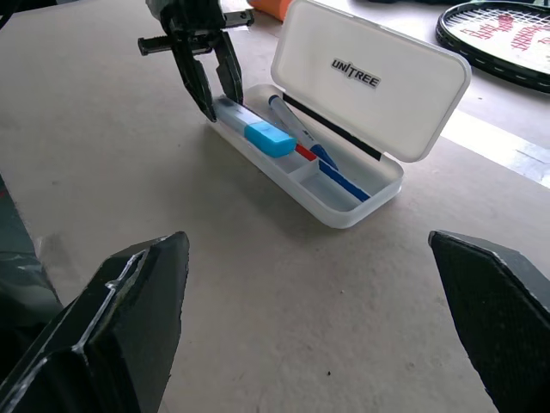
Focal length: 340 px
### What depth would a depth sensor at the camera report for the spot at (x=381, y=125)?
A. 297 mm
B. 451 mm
A

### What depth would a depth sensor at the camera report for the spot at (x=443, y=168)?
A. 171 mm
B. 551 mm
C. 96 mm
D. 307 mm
D

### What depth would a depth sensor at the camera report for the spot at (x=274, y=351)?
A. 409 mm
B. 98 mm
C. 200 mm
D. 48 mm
C

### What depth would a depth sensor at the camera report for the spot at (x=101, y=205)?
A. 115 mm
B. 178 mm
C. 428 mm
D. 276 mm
D

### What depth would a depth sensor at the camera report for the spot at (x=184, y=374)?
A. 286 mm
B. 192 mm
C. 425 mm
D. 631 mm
B

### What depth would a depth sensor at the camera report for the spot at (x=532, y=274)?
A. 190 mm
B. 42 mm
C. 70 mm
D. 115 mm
C

